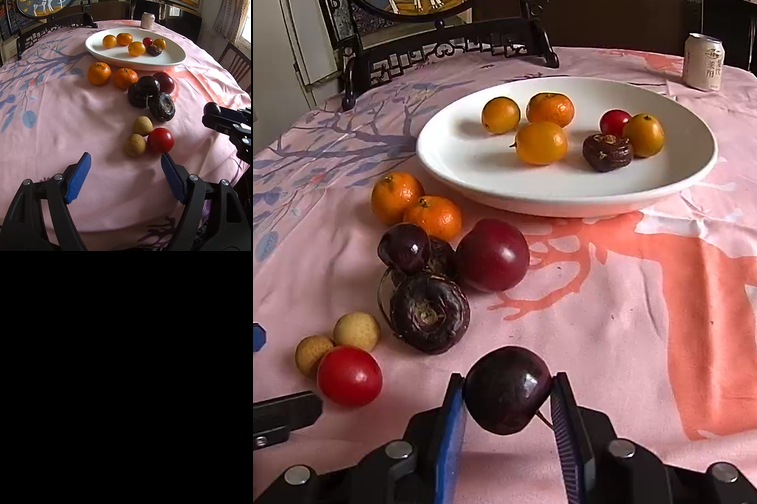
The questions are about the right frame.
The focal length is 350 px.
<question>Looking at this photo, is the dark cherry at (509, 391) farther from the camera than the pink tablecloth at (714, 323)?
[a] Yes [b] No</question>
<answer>b</answer>
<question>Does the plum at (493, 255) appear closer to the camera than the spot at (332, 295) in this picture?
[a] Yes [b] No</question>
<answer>a</answer>
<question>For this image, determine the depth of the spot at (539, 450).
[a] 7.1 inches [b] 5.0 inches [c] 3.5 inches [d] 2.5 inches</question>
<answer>b</answer>
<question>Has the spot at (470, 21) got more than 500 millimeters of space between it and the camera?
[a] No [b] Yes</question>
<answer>b</answer>
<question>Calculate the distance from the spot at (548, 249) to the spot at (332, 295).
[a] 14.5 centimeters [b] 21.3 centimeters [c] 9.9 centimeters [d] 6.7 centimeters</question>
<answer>a</answer>
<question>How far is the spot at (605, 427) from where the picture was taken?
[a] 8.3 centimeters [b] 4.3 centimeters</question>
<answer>a</answer>
